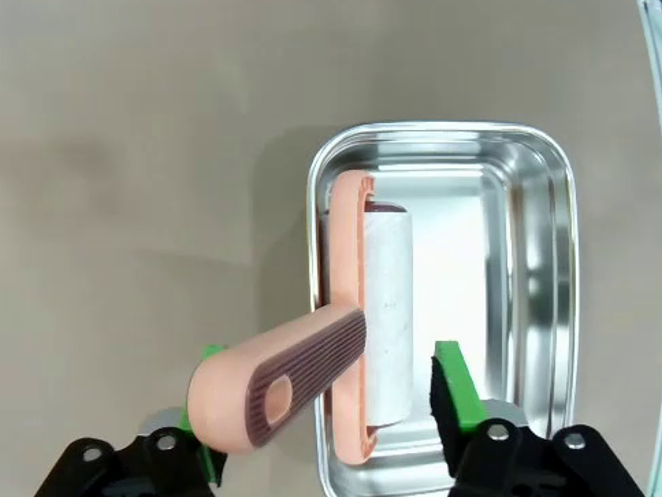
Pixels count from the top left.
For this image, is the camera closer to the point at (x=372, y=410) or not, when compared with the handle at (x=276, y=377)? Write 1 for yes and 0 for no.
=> 0
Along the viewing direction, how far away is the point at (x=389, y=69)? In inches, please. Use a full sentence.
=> In this image, the depth of the point at (x=389, y=69) is roughly 10.3 in.
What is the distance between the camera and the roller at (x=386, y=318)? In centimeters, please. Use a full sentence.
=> Measured from the camera, the roller at (x=386, y=318) is 22.0 cm away.
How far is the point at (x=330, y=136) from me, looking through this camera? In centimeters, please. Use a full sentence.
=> The depth of the point at (x=330, y=136) is 26.1 cm.
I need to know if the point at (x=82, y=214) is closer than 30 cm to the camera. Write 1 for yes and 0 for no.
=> 1
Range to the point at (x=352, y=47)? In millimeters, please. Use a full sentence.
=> In camera coordinates, the point at (x=352, y=47) has a depth of 261 mm.
